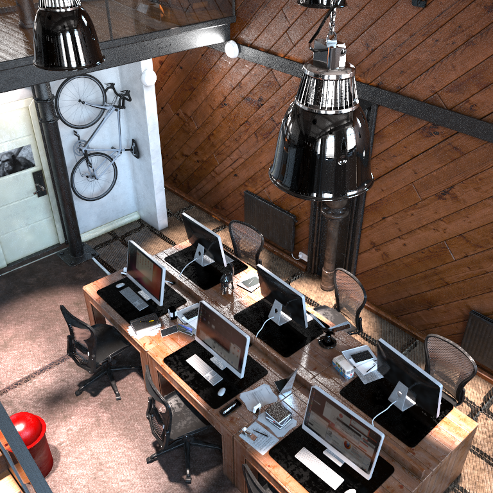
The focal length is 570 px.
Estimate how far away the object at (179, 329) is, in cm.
598.1
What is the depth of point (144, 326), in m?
5.998
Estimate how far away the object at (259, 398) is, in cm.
531.6
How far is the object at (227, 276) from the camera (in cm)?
653.9
